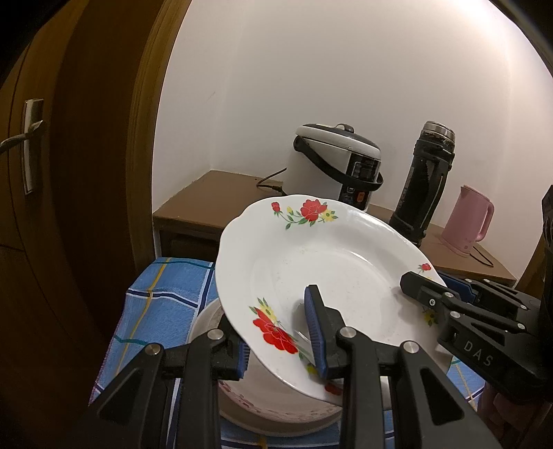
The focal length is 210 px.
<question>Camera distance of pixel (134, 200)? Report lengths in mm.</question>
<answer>249 mm, roughly.</answer>
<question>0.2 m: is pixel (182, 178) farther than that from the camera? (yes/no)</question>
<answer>yes</answer>
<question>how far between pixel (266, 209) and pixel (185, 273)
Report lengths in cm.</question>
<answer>Close to 19.5 cm.</answer>
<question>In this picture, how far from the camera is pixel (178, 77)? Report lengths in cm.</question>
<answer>Roughly 25.1 cm from the viewpoint.</answer>
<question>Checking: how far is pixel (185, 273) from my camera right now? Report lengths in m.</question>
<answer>About 0.285 m from the camera.</answer>
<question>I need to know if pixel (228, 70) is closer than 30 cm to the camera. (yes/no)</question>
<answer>no</answer>
